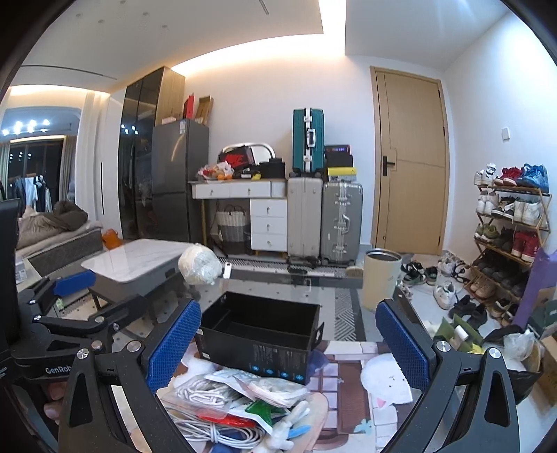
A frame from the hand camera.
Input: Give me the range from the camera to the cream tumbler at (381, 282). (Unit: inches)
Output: Its depth is about 15.9 in.
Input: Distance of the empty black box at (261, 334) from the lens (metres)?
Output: It's about 0.361 m away.
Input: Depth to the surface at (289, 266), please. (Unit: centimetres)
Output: It's roughly 182.4 cm from the lens.
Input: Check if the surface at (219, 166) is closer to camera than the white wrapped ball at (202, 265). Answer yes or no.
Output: No.
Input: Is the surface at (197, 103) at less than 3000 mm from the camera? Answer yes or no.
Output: Yes.
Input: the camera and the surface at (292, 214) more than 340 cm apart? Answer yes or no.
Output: No.
